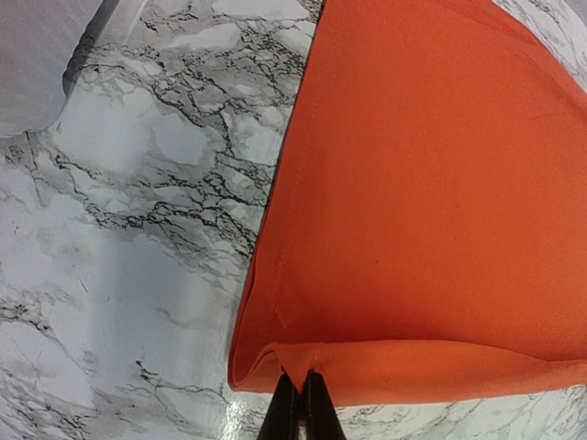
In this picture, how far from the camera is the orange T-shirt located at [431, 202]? 0.187 metres
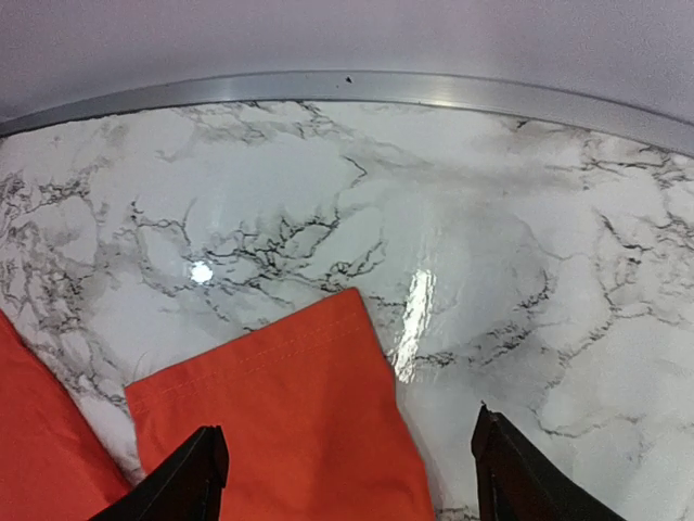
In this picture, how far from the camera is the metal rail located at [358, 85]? 0.190 metres
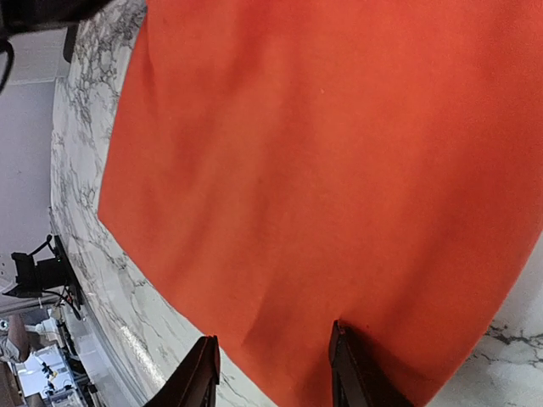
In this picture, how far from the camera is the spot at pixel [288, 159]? 0.102 metres
